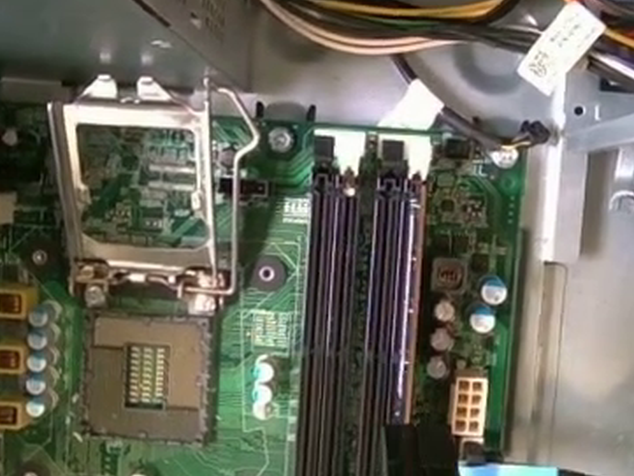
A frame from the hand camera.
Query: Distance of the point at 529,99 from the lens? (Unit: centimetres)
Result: 22.7 centimeters
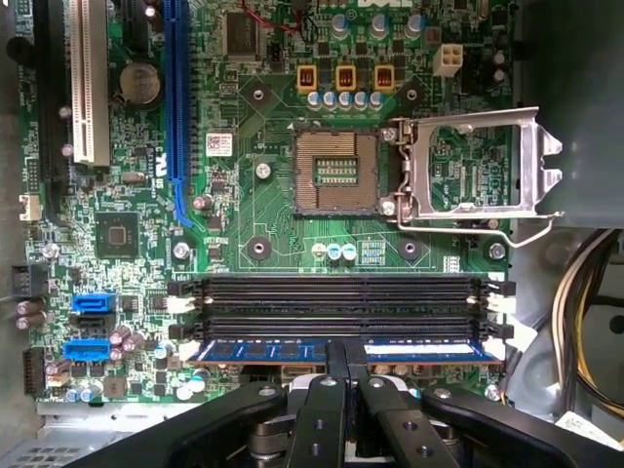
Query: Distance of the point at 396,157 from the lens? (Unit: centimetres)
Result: 18.9 centimeters
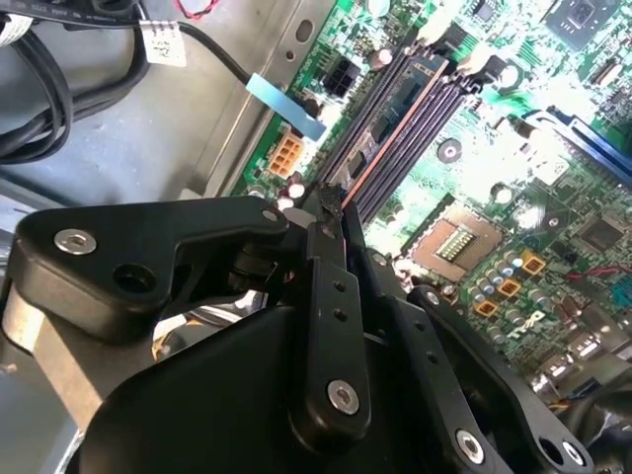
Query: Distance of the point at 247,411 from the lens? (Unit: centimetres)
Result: 6.2 centimeters
